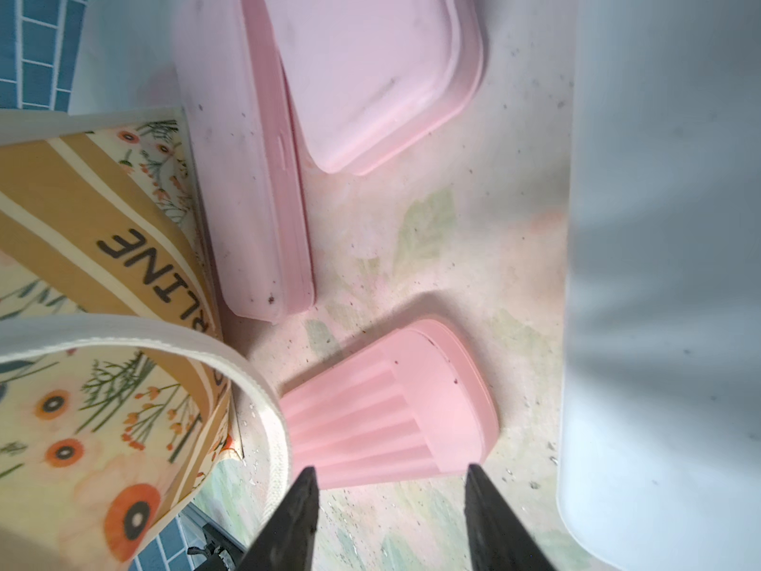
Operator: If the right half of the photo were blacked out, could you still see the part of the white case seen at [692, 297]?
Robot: no
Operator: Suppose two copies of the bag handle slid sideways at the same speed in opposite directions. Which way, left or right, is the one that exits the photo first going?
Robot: left
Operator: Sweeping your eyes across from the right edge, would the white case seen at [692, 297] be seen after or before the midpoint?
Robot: before
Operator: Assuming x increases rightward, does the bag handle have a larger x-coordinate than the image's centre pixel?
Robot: no
